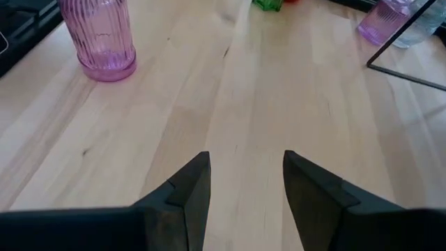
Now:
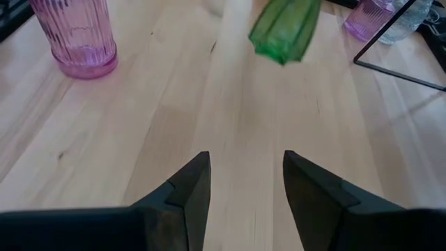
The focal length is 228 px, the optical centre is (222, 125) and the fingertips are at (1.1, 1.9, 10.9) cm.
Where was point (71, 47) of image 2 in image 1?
[95, 52]
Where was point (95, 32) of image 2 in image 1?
[117, 38]
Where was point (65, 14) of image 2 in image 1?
[92, 21]
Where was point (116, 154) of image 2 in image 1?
[134, 153]
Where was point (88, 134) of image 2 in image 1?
[108, 133]
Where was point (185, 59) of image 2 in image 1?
[199, 63]
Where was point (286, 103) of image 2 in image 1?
[296, 106]
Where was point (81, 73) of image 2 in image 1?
[103, 76]
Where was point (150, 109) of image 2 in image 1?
[166, 111]
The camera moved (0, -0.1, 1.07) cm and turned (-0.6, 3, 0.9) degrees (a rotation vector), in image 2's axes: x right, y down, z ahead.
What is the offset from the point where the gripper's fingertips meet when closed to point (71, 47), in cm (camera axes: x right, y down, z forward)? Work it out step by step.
In image 1: (95, 52)
Lens distortion: small
Without the rotation = (95, 52) rotated by (0.6, -3, -0.9) degrees = (77, 49)
Parallax in x = 77 - 71 = 6 px, too small to triangulate
Depth ≈ 22.2 cm
Right of the camera ≈ -14.9 cm
Down from the camera ≈ -7.7 cm
From the fingertips = (right, down, depth) - fingertips = (-14.9, -7.7, 22.2) - (1.1, 1.9, 10.9) = (-16.0, -9.6, 11.3) cm
Would the fingertips close on that exact spot? no
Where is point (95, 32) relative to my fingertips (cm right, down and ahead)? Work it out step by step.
In image 1: (117, 38)
Lens distortion: small
Without the rotation = (117, 38) rotated by (0.6, -3, -0.9) degrees = (100, 35)
Parallax in x = 100 - 95 = 5 px, too small to triangulate
Depth ≈ 22.2 cm
Right of the camera ≈ -12.6 cm
Down from the camera ≈ -9.2 cm
From the fingertips = (right, down, depth) - fingertips = (-12.6, -9.2, 22.2) - (1.1, 1.9, 10.9) = (-13.7, -11.1, 11.3) cm
Would the fingertips close on that exact spot? no
